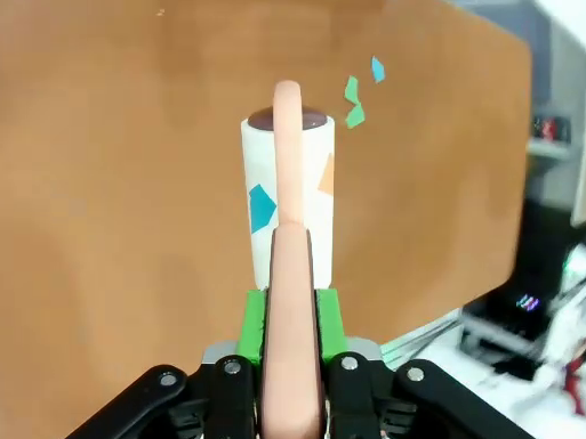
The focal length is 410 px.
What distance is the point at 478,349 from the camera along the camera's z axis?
7.718 feet

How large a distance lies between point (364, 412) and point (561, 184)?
2.834 metres

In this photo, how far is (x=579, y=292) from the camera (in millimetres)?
1721

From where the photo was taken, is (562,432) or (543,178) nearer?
(562,432)

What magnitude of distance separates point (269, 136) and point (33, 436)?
450mm

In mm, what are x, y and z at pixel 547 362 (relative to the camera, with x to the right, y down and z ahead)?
(1257, 715, 1691)

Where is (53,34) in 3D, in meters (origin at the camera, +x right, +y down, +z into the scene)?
(-0.219, -0.167, 0.306)

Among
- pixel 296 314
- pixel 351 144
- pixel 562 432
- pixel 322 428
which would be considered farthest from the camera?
pixel 562 432

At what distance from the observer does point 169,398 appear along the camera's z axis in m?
0.089

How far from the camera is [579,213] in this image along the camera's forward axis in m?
1.498

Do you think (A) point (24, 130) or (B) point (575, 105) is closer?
(A) point (24, 130)

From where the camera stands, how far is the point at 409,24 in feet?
1.834

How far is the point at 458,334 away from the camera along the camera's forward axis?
1006mm

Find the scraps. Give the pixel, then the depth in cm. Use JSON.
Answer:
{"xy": [355, 120], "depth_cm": 53.5}

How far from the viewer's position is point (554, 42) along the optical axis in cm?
287.3

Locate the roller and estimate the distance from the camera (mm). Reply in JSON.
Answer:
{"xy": [287, 198], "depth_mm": 159}

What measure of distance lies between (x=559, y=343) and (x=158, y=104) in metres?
2.161

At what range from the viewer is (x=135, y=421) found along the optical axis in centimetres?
8.1

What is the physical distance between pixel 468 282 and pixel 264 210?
0.757 m
